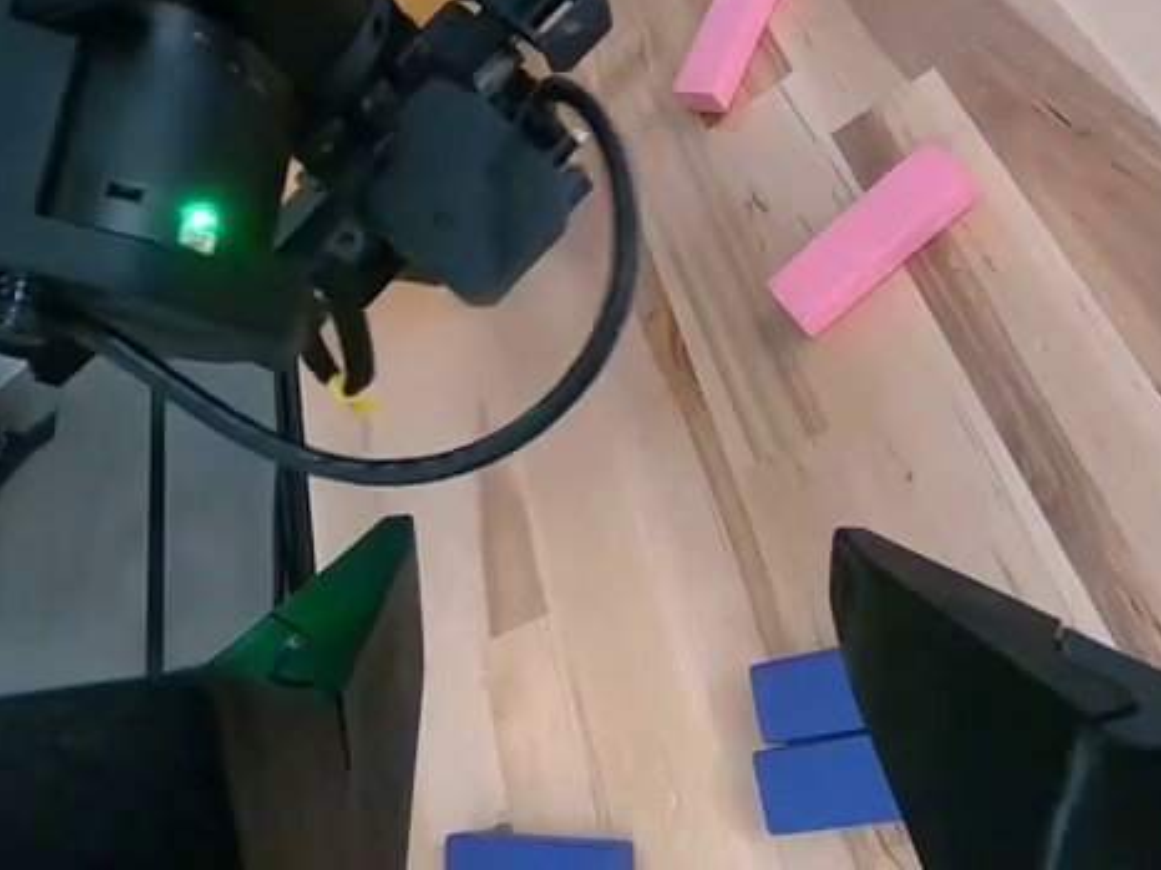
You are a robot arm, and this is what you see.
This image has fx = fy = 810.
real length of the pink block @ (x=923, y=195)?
About 74 millimetres
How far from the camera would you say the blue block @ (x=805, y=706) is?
About 252 millimetres
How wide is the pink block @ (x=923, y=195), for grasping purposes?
About 26 millimetres
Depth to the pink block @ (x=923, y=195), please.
About 280 millimetres
